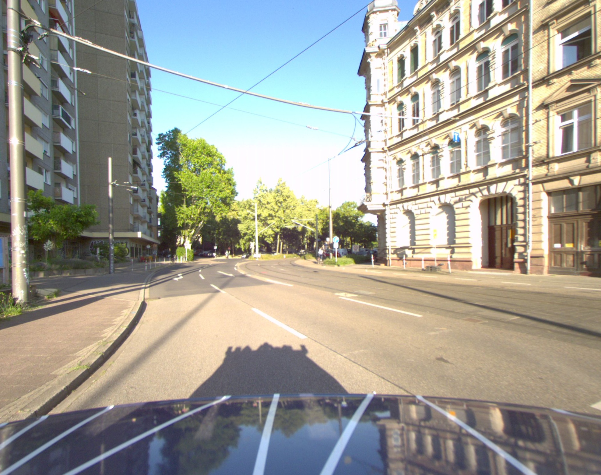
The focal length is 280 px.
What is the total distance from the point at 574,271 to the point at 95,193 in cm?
4340

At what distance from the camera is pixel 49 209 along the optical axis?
17.4 m

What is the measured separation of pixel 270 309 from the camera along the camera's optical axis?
302 inches

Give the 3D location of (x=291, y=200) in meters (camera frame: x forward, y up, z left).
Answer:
(61.44, 8.01, 2.38)

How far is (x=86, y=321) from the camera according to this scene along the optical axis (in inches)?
240

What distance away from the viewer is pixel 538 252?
560 inches

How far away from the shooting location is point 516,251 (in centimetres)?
1503

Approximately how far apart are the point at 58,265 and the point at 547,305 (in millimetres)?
23105

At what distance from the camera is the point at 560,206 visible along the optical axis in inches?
580

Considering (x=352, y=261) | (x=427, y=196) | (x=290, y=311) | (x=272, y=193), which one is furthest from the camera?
(x=272, y=193)

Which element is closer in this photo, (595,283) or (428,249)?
(595,283)

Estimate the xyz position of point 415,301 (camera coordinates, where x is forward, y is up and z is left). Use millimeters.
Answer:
(8525, -1947, -3371)

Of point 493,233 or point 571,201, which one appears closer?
point 571,201

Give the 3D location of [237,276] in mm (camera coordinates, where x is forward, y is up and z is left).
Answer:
(17473, -2558, 4126)

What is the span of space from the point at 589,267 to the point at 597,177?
3.70 meters

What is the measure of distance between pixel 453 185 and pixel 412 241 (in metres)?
4.60

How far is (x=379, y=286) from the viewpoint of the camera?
40.2 feet

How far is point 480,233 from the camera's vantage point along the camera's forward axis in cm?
1724

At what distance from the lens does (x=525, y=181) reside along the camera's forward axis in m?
14.8

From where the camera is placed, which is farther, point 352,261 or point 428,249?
point 352,261

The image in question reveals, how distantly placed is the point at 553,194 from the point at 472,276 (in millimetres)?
5168

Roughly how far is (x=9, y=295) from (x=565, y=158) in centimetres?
2080

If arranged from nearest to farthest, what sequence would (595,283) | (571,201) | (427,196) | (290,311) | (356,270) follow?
(290,311)
(595,283)
(571,201)
(427,196)
(356,270)
